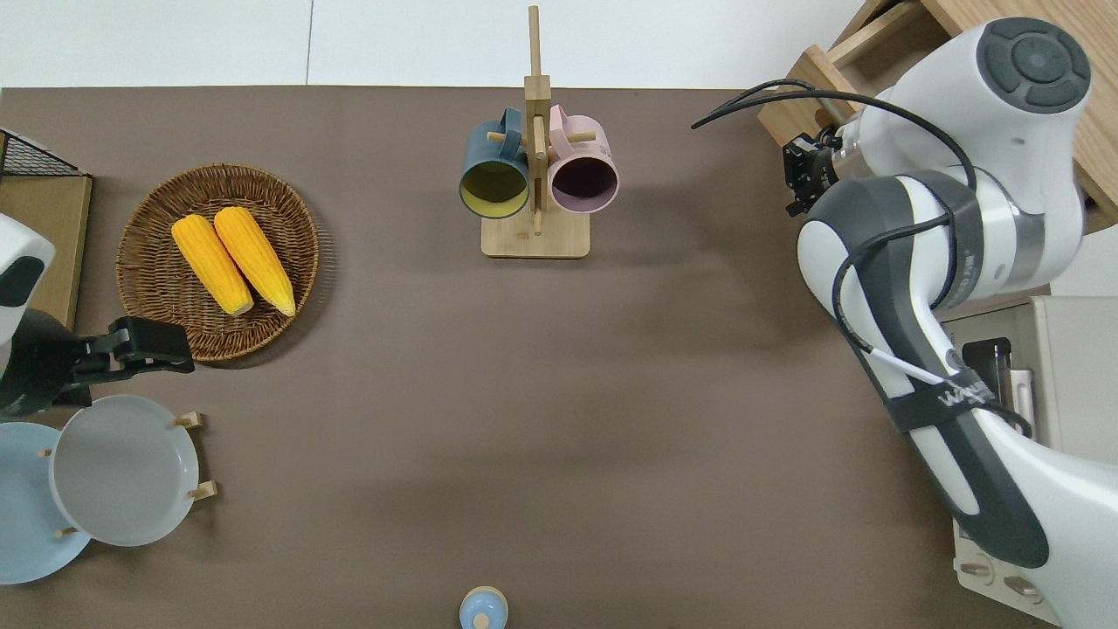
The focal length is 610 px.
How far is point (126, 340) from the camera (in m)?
0.424
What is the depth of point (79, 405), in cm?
50.5
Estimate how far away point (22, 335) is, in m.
0.369
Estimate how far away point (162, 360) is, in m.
0.460
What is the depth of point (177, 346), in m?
0.471
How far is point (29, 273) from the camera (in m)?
0.349
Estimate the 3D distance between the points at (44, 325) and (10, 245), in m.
0.073
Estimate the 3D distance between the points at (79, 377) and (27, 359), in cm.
6.4
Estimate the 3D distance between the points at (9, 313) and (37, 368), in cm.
5.0
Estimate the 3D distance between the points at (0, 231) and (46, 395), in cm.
11.2
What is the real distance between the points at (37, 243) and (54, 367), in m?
0.090
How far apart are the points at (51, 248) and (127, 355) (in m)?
0.097
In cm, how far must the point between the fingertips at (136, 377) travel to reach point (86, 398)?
4.2
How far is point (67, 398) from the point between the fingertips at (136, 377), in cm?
4.8
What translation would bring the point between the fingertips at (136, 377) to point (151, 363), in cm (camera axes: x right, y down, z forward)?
4.8, -1.6, -5.3
